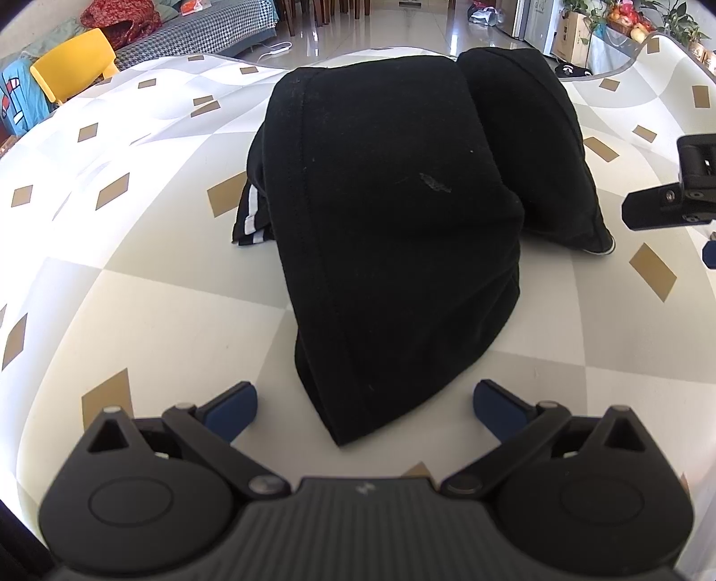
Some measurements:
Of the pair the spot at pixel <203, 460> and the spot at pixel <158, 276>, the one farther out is the spot at pixel <158, 276>.
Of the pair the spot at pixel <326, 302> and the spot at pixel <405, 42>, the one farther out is the spot at pixel <405, 42>.
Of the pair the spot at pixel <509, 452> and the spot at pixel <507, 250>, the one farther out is the spot at pixel <507, 250>.
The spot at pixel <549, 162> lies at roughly 137 millimeters from the camera.
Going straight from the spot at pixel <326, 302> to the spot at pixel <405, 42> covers 2291 millimeters.
